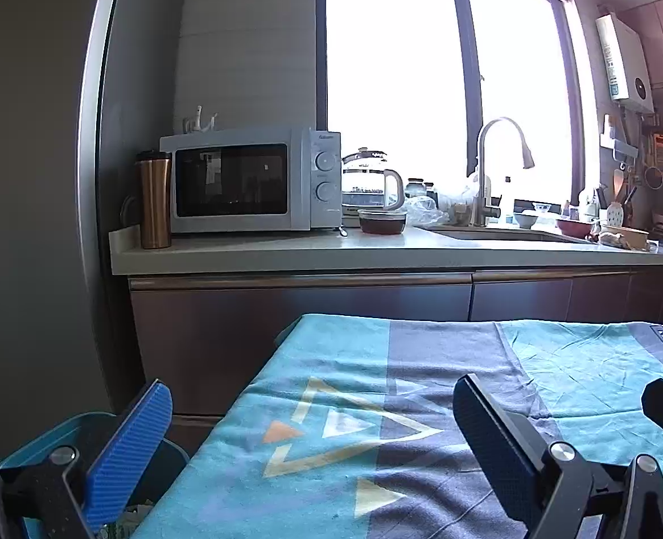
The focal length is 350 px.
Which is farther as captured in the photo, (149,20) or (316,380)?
(149,20)

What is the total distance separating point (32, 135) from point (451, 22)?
1614 mm

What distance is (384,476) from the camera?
0.212 meters

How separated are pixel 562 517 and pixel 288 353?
1.220 feet

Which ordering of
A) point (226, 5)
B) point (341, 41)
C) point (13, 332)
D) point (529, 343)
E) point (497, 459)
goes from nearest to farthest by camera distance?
point (497, 459) → point (529, 343) → point (13, 332) → point (226, 5) → point (341, 41)

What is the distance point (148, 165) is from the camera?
2.004 feet

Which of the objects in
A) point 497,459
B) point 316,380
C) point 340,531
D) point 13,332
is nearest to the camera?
point 497,459

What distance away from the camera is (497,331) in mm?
458

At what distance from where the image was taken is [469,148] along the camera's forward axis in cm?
135.6

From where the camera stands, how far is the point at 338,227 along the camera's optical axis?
34.04 inches

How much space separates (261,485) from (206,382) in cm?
52.4

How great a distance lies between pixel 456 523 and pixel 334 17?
1.565 meters

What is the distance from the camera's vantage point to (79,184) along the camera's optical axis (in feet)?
1.567

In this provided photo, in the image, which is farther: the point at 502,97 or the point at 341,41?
the point at 502,97

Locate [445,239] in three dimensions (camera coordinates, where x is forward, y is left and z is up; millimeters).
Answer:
(817, -277, 73)

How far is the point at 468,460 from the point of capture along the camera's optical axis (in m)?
0.222

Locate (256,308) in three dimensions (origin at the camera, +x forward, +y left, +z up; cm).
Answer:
(65.3, 14.1, -7.3)

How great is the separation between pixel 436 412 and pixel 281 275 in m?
0.425

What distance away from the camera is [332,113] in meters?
1.266

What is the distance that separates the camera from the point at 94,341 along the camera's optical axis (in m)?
0.526

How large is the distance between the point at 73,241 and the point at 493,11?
1.917m

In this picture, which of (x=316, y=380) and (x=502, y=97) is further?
(x=502, y=97)

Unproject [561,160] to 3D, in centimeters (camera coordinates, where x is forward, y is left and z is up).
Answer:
(147.7, -120.7, 57.2)
